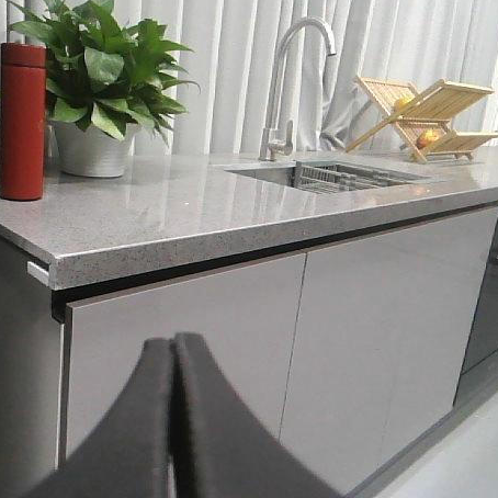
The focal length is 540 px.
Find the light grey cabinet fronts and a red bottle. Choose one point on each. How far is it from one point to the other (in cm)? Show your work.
Light grey cabinet fronts: at (242, 328), depth ≈ 86.8 cm
Red bottle: at (23, 120), depth ≈ 79.2 cm
Gap across the image ≈ 46.3 cm
Depth gap = 86.8 − 79.2 = 7.6 cm
Distance = √(gap across the image² + depth gap²) = √(46.3² + 7.6²) = 46.9 cm
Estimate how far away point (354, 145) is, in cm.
205.3
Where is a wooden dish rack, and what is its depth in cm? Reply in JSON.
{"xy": [423, 115], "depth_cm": 197.4}
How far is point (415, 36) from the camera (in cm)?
223.8
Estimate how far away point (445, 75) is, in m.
2.480
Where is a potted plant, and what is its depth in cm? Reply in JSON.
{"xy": [95, 81], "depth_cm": 92.2}
